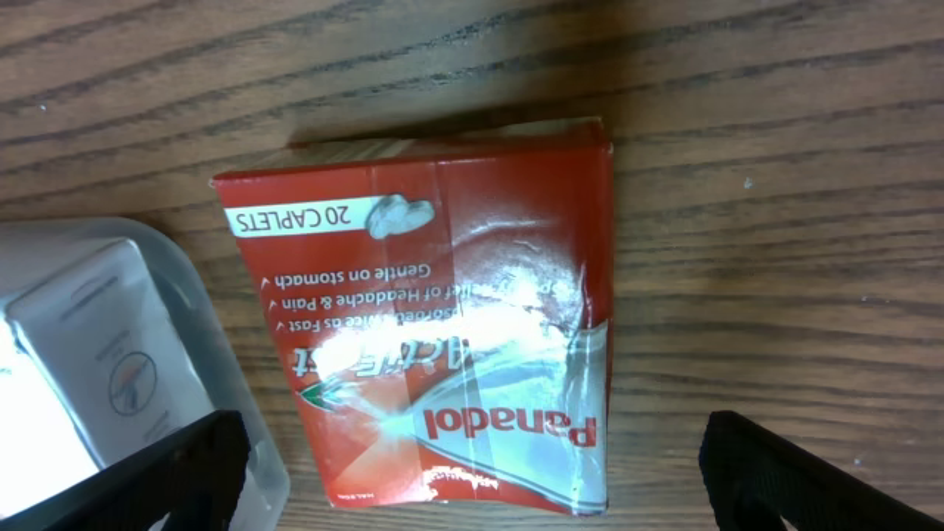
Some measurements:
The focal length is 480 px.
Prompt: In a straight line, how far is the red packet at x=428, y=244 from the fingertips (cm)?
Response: 4.0cm

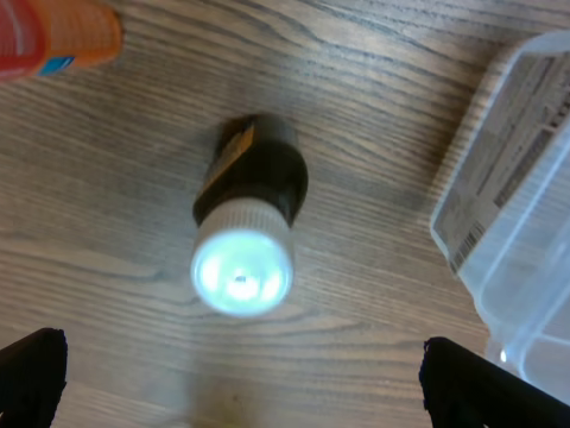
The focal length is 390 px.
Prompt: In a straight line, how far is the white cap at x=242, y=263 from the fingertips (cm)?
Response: 2.2cm

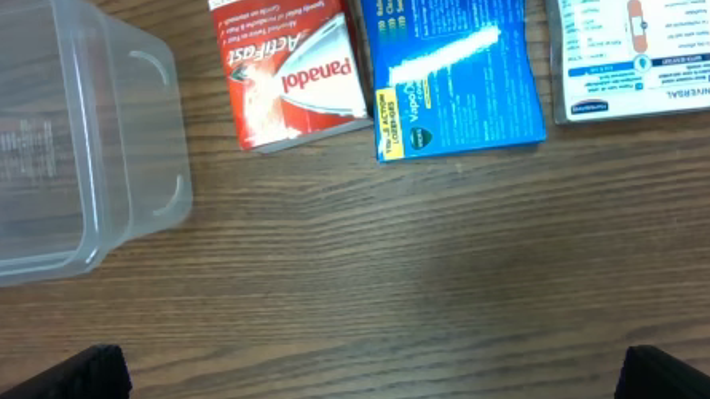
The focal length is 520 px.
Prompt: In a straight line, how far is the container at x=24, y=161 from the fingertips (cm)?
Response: 32.7cm

